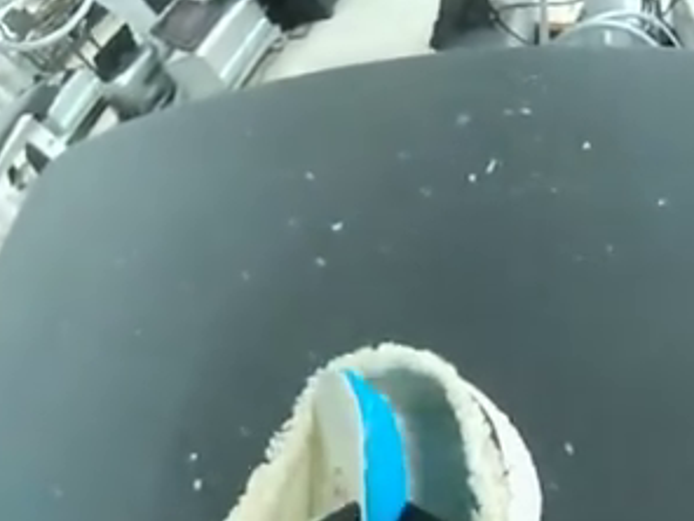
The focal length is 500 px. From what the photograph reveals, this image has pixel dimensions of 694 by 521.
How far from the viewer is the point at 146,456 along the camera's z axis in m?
0.216

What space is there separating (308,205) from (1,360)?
1.032 ft

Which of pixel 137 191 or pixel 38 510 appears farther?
pixel 137 191

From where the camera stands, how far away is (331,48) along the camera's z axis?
1808 mm

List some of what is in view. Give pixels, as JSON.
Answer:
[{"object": "shoe", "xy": [470, 425]}, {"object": "thin blue insole", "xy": [376, 447]}]

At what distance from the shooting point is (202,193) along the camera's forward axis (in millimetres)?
307

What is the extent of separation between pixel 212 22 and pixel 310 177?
1.824 metres

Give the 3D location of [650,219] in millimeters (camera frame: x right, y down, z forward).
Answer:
(117, -20, 167)

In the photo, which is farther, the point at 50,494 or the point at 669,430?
the point at 50,494

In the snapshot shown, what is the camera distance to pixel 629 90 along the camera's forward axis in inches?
8.07

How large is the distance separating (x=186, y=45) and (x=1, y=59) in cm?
237.4

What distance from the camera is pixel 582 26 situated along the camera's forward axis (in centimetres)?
78.2

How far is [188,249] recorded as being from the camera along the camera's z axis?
0.282 meters

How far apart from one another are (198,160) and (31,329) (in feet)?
0.629

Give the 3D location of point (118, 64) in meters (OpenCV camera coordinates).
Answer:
(-1.081, -0.960, 2.055)

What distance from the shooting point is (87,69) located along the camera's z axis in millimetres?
2698

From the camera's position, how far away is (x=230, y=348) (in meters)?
0.225

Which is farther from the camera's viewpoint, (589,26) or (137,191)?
(589,26)
